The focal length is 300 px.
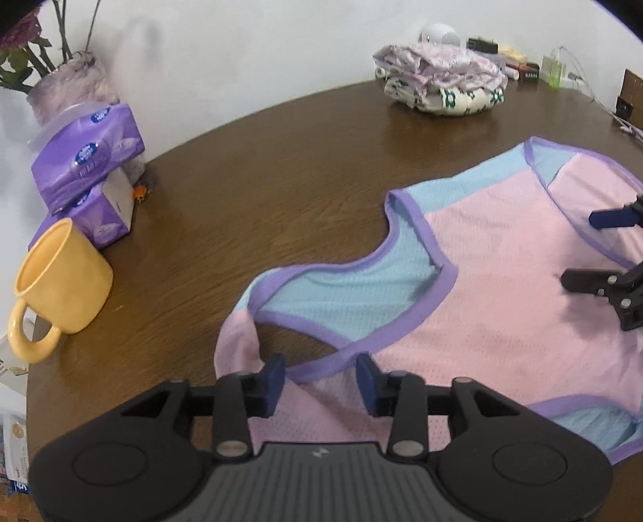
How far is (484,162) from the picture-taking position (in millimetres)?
265

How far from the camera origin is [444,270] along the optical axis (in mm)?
197

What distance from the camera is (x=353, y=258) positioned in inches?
8.74

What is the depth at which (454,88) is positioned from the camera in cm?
31.4

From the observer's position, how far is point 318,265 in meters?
0.21

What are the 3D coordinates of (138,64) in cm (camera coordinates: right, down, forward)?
(-29.6, -36.4, 30.8)

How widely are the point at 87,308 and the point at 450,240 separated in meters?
0.33

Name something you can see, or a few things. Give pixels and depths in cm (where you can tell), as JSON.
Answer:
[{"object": "brown wooden table", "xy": [281, 181], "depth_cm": 29.8}, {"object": "pink mesh vest", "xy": [502, 289]}]

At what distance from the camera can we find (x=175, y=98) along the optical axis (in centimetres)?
38.5

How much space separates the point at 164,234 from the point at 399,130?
306 millimetres

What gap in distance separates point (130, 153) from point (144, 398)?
30.5 centimetres

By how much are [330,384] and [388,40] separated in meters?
0.64

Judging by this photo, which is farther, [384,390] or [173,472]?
[384,390]

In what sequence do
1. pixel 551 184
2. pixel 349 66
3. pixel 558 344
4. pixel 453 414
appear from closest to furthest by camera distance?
1. pixel 453 414
2. pixel 558 344
3. pixel 551 184
4. pixel 349 66

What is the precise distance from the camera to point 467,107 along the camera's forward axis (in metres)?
0.33

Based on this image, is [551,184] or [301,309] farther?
[551,184]

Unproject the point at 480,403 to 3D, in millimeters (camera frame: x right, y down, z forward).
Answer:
(51, 37, 84)

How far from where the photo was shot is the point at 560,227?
208 millimetres
